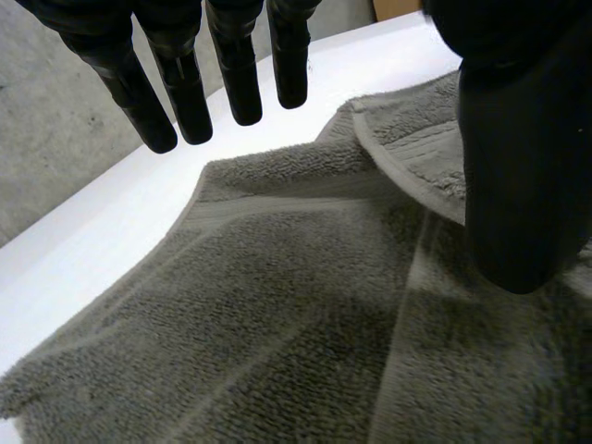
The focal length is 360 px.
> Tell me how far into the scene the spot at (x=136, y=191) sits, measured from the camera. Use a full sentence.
The spot at (x=136, y=191) appears at a camera distance of 457 millimetres.
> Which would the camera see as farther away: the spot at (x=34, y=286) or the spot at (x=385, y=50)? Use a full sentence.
Between the spot at (x=34, y=286) and the spot at (x=385, y=50), the more distant from the lens is the spot at (x=385, y=50).
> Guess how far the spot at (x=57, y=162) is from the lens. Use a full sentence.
The camera sees the spot at (x=57, y=162) at a depth of 553 millimetres.
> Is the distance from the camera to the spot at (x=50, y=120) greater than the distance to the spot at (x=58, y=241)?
Yes
